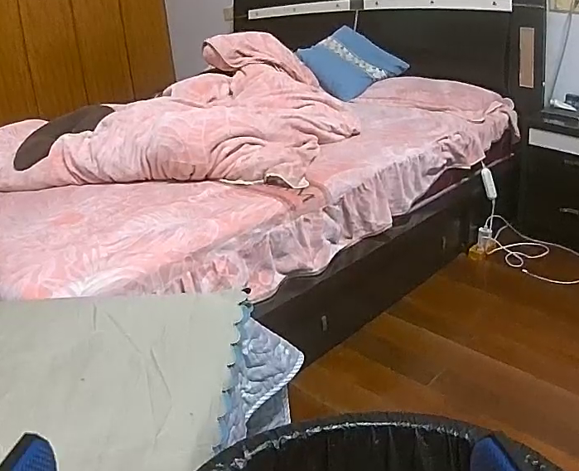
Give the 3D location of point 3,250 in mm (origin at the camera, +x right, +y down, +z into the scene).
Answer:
(-626, 18, 993)

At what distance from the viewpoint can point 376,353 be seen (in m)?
1.288

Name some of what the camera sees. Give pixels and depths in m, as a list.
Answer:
- desk (65,387): 0.493 m

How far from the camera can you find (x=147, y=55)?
3558 mm

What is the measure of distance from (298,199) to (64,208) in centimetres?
59.0

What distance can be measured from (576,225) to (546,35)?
0.816 meters

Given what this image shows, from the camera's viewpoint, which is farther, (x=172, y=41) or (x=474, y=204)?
(x=172, y=41)

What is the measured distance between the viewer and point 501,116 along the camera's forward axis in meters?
1.837

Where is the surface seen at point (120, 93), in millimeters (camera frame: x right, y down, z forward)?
(-1217, -1068, 3493)

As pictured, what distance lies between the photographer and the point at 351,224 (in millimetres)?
1285

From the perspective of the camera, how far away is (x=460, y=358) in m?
1.237

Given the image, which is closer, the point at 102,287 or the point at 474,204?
the point at 102,287

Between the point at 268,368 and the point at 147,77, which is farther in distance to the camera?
the point at 147,77

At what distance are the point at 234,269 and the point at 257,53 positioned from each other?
3.342 ft

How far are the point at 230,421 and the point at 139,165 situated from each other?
0.924 metres

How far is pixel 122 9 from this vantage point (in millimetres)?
3320

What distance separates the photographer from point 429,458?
0.378 meters

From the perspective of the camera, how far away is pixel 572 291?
1.459 metres
